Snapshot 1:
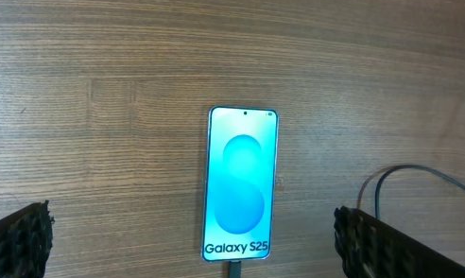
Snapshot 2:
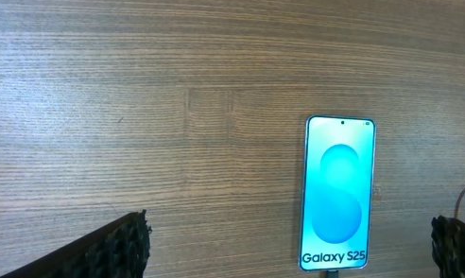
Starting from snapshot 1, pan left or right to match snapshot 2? left
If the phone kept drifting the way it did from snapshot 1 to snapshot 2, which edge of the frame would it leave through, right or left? right
